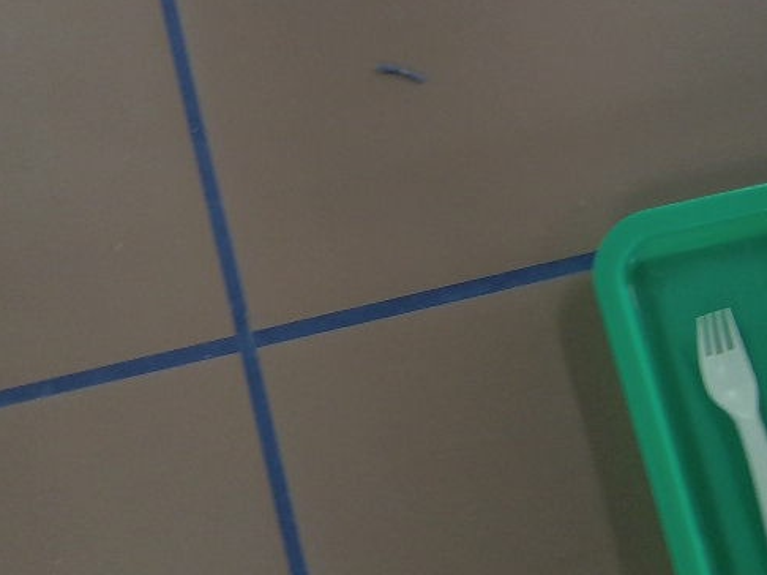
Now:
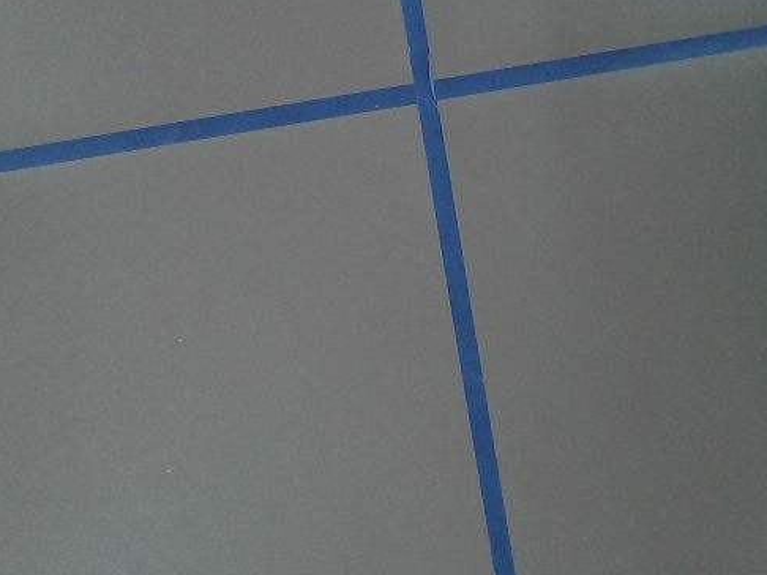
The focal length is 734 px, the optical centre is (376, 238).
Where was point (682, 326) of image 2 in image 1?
[477, 536]
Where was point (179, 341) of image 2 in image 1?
[51, 565]
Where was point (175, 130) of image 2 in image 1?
[48, 385]
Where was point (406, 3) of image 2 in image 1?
[227, 270]
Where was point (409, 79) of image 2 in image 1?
[232, 332]
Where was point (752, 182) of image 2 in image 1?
[527, 403]
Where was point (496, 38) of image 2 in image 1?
[301, 293]
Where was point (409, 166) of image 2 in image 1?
[235, 405]
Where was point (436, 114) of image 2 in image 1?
[255, 360]
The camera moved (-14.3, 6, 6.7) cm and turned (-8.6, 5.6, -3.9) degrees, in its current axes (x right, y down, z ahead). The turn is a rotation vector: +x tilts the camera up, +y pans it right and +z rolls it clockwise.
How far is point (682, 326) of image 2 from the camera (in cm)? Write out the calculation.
Same point in image 1: (477, 536)
Lens distortion: small
Without the rotation = (477, 536) rotated by (8.6, -5.6, 3.9) degrees = (386, 416)
Shift in x = 386 − 682 = -296 px
Pixels from centre = 386 − 376 = 10 px
Depth = (focal length × move right − pixels from centre × move ahead) ÷ shift = (734 × (-14.3) − 10 × 6.7) ÷ (-296) = (-10496.2 − 67) ÷ (-296) = -10563.2 ÷ (-296) = 35.7 cm
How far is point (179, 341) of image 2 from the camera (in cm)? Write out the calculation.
Same point in image 1: (51, 565)
Lens distortion: small
Without the rotation = (51, 565) rotated by (8.6, -5.6, 3.9) degrees = (-37, 428)
Shift in x = -37 − 179 = -216 px
Pixels from centre = -37 − 376 = -413 px
Depth = (focal length × move right − pixels from centre × move ahead) ÷ shift = (734 × (-14.3) − (-413) × 6.7) ÷ (-216) = (-10496.2 − (-2767.1)) ÷ (-216) = -7729.1 ÷ (-216) = 35.8 cm
